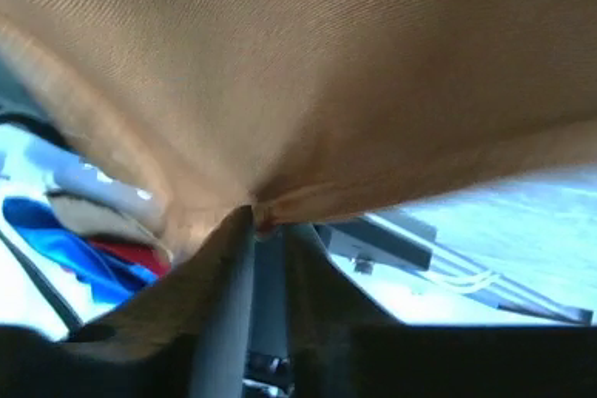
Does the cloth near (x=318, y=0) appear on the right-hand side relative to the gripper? Yes.
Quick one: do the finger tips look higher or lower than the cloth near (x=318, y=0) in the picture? Lower.
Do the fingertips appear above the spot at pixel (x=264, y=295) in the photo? Yes.
